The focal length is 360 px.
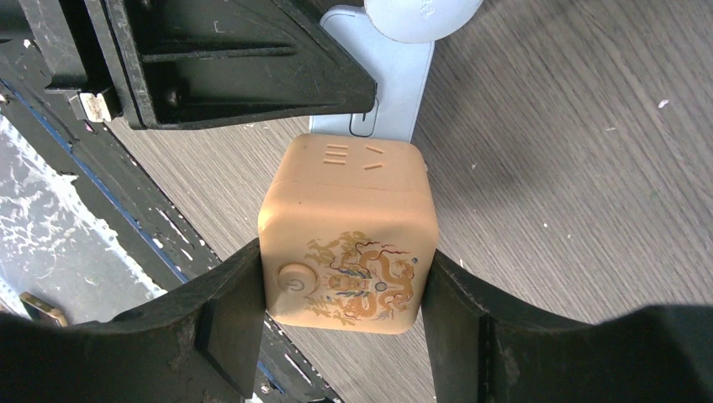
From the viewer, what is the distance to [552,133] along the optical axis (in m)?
0.156

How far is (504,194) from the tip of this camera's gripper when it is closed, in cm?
8.6

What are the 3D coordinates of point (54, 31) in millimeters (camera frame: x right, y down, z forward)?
(-84, -49, 101)

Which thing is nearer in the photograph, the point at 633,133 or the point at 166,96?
the point at 166,96

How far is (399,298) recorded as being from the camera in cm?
12.3

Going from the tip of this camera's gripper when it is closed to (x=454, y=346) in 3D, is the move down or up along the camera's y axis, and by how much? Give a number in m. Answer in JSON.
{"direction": "down", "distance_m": 0.017}

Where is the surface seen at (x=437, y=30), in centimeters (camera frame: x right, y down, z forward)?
(2.7, -5.6, 11.5)

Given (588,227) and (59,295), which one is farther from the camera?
(59,295)

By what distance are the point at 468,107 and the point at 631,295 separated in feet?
0.399

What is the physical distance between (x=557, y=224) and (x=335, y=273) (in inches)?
4.66

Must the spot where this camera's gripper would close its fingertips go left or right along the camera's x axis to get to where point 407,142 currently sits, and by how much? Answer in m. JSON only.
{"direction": "right", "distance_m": 0.025}

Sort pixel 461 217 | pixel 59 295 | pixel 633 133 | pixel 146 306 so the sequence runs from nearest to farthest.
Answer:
pixel 146 306 → pixel 633 133 → pixel 461 217 → pixel 59 295

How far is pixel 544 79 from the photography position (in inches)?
5.80

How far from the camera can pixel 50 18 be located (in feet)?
0.324

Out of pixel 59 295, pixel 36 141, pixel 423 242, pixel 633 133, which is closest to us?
pixel 423 242

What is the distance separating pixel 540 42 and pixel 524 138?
39 mm

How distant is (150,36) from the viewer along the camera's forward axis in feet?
0.368

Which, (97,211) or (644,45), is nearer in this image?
(644,45)

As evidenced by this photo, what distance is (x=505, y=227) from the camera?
0.606 feet

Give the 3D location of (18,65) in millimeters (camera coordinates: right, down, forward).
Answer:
(-263, -111, 284)

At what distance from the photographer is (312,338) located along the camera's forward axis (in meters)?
0.299

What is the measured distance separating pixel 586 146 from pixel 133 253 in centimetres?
37.4

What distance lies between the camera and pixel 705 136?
135 mm

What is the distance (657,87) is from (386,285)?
0.410 ft

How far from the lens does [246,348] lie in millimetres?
114

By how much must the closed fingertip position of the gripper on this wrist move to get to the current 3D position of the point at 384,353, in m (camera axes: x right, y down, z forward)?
(0.027, 0.093, 0.122)

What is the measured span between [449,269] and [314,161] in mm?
58
